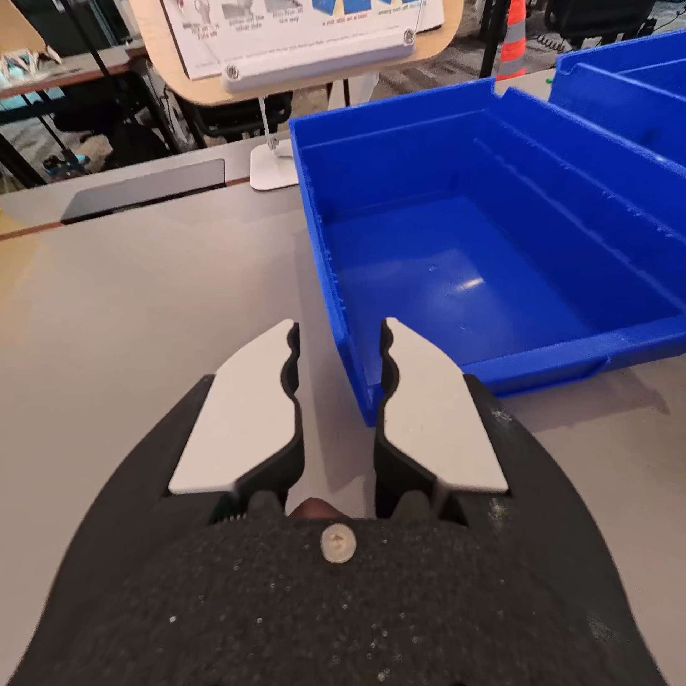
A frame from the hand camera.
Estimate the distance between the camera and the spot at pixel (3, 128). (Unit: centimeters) approx. 345.8 centimeters
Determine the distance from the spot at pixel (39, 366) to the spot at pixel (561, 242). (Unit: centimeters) approx. 47.7 centimeters
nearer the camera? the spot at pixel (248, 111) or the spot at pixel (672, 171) the spot at pixel (672, 171)
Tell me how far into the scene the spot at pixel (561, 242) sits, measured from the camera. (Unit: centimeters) approx. 23.8 centimeters
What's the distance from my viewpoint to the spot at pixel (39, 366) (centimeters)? approx. 26.9 centimeters
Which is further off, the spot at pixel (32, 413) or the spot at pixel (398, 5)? the spot at pixel (398, 5)
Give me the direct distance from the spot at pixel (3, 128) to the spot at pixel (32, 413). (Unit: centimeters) approx. 564.4 centimeters
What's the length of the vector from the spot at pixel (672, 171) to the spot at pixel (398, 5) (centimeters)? approx. 32.4 centimeters
